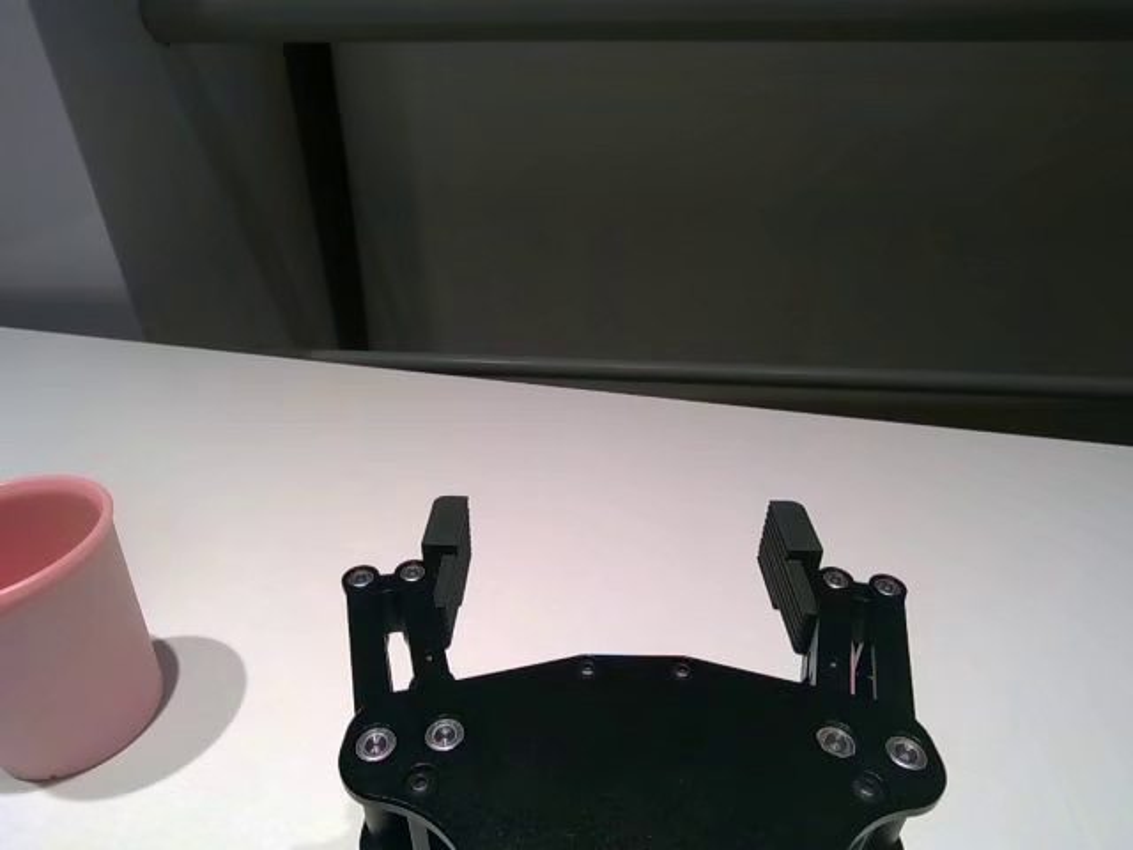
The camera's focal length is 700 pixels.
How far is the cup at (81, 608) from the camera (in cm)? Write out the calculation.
Real size ≈ 9.8 cm
Edge pixels: (81, 479), (81, 771)
Size in the image = 771 − 479 = 292 px
Distance = focal length × real size / size in the image = 700 × 9.8 / 292 = 23.5 cm
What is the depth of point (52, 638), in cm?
20.6
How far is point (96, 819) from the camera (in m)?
0.221
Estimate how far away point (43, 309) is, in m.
0.622
